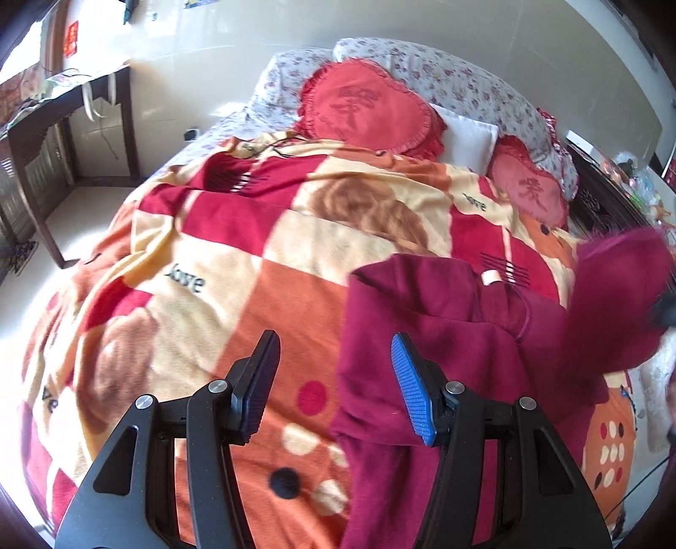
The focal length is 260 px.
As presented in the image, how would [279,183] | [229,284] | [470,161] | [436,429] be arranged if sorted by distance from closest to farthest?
[436,429]
[229,284]
[279,183]
[470,161]

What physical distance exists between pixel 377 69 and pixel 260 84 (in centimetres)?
39.4

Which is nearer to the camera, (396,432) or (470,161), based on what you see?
(396,432)

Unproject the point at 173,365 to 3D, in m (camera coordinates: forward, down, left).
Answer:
(0.189, 0.079, 0.142)

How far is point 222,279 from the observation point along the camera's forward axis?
10.07 inches

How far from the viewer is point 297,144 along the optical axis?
19.38 inches

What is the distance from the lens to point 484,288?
0.914 ft

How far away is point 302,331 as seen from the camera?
24.7 cm

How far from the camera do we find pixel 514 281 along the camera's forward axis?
380mm

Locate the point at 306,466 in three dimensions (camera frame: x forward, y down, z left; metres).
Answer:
(0.174, 0.158, 0.024)

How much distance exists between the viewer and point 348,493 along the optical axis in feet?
0.532

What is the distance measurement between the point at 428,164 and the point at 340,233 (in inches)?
13.08

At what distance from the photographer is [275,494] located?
148mm

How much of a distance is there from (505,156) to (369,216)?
726mm

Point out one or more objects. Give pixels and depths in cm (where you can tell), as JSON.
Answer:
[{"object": "dark red garment", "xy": [427, 321], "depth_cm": 22.7}, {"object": "dark wooden desk", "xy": [64, 127]}, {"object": "checked blanket", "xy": [237, 254], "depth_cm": 26.9}, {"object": "small pale label", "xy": [491, 278], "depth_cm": 28.4}]

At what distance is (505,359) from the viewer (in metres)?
0.215

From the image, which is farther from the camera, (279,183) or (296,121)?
(296,121)

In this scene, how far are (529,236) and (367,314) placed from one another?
50.7 centimetres
